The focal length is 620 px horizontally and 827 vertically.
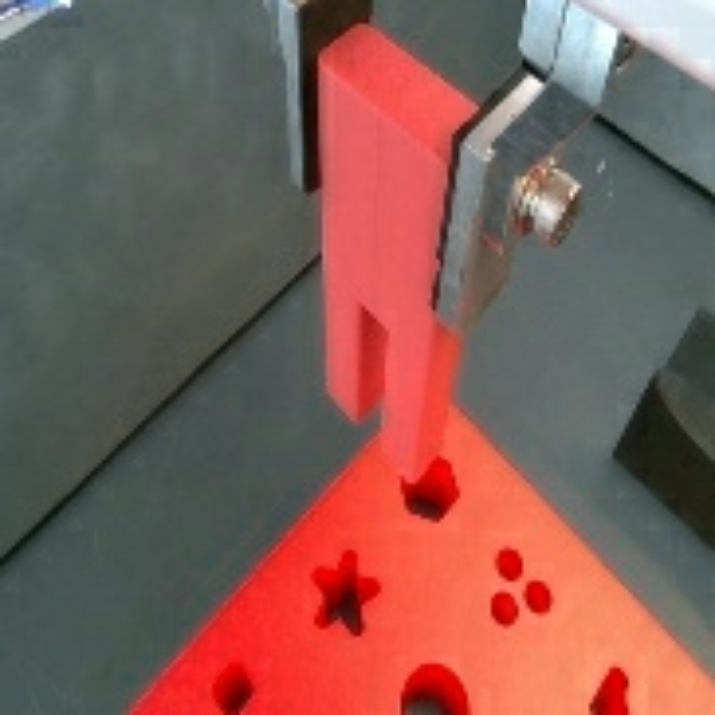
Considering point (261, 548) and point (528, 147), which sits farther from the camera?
point (261, 548)

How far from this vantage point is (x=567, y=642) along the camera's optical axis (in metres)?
0.33

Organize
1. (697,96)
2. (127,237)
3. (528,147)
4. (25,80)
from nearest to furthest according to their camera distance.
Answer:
(528,147), (25,80), (127,237), (697,96)

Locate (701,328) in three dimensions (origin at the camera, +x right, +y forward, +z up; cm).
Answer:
(25.2, 44.9, 1.6)

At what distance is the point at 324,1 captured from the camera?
13.1 cm

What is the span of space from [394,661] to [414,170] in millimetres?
249

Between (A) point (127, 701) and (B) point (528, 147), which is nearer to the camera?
(B) point (528, 147)

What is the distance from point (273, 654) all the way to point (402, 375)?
0.21 metres

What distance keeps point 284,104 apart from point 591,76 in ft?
1.36

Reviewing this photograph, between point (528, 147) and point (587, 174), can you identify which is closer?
point (528, 147)

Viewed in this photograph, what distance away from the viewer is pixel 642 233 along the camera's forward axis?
533mm

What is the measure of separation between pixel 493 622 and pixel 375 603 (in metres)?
0.06

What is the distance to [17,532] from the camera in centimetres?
39.9

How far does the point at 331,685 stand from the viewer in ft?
1.05

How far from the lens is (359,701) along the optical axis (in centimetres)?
31.8

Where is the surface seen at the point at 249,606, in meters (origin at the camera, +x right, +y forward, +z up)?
(-0.059, 0.339, -0.103)

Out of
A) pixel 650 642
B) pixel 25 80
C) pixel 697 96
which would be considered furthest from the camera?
pixel 697 96

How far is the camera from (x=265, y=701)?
1.043 feet

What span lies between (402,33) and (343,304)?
1.379 ft

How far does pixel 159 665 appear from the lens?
14.67 inches

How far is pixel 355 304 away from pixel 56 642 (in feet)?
1.03

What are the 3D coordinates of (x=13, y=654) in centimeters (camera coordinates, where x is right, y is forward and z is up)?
(-21.1, 37.5, -13.7)

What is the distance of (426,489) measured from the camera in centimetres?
40.3
